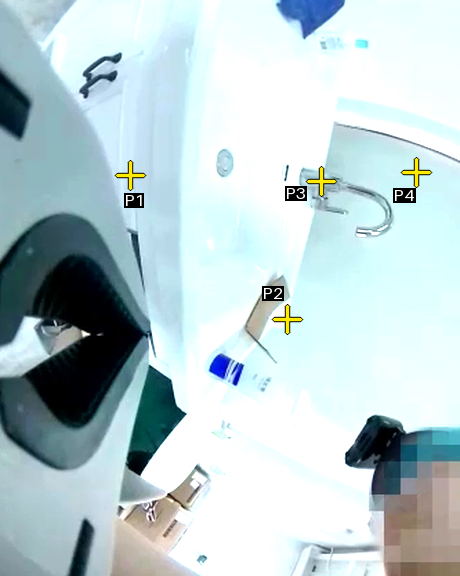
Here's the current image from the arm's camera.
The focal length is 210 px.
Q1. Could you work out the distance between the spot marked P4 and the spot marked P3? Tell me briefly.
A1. The distance is about 39.1 centimeters.

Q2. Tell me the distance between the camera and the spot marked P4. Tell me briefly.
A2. Somewhere near 51.7 centimeters.

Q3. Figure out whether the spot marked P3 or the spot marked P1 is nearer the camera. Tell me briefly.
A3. The spot marked P1, by the look of it.

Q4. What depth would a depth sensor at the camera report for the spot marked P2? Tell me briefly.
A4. 100.4 centimeters.

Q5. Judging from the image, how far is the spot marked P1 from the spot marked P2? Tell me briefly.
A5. About 88.7 centimeters, straight-line.

